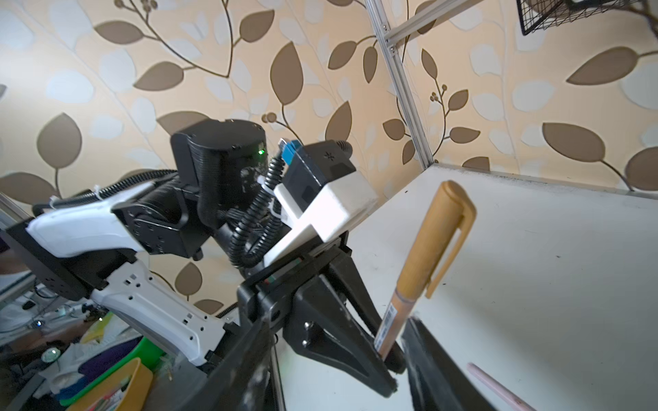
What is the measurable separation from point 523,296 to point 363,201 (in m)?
0.409

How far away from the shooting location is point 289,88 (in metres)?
0.669

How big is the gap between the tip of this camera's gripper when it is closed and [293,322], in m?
0.077

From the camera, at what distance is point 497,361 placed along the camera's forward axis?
326 mm

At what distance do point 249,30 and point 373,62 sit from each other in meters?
0.378

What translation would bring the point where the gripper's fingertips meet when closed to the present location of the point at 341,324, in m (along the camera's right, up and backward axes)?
(0.003, -0.023, -0.049)

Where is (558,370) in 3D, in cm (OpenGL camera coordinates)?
(27.9, -20.2, -29.1)

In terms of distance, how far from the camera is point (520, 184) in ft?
1.853

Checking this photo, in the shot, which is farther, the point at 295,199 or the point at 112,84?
the point at 112,84

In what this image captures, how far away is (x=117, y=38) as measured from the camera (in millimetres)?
513

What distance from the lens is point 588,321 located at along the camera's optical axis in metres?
0.313

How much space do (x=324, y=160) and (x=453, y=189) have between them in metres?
0.065

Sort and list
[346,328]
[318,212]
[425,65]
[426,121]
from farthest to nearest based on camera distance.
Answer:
[426,121], [425,65], [346,328], [318,212]

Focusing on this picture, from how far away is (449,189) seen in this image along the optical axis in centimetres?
8.4

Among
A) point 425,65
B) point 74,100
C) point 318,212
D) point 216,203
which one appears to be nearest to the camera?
point 318,212

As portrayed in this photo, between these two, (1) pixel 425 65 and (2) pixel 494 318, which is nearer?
(2) pixel 494 318

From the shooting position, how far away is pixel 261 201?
0.152 m

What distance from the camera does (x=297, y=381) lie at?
1.472ft

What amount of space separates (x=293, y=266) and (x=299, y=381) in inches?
16.03

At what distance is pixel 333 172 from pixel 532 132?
0.619 meters

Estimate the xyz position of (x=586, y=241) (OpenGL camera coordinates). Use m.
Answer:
(0.422, -0.068, -0.391)

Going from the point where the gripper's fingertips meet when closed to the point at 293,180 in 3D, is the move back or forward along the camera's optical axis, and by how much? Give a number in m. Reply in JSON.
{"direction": "forward", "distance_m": 0.036}

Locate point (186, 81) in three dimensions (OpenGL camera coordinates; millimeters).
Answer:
(-378, 279, -576)

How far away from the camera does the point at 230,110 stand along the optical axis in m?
0.625

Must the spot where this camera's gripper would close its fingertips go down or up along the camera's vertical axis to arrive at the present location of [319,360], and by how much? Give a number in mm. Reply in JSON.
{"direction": "down", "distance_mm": 58}

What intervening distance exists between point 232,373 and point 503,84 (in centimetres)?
68.2

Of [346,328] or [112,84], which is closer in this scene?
[346,328]
